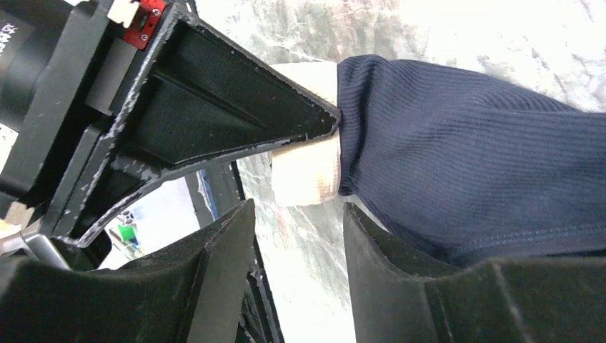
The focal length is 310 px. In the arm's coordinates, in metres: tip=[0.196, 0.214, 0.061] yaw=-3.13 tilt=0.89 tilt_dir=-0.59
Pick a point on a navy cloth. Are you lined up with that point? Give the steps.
Navy cloth: pixel (474, 157)
Spot straight below the gripper: (303, 205)
Gap right in the image ≈ 0.061 m
Gap up in the image ≈ 0.033 m
Image right, in the arm's axes = (cos(yaw), sin(yaw)) = (cos(-3.13), sin(-3.13)) = (-1.000, -0.012)
Image up, in the arm's axes = (-sin(yaw), cos(yaw)) = (0.012, -1.000)
Move = gap right × image right + gap up × image up = 0.061 × (-1.000, -0.012) + 0.033 × (0.012, -1.000) = (-0.061, -0.034) m
Target = tip + move = (0.196, 0.214) + (-0.061, -0.034) = (0.135, 0.180) m
Distance to move = √((-0.061)² + (-0.034)²) = 0.070 m
Lined up (within 0.02 m)? 0.070 ≥ 0.02, so no
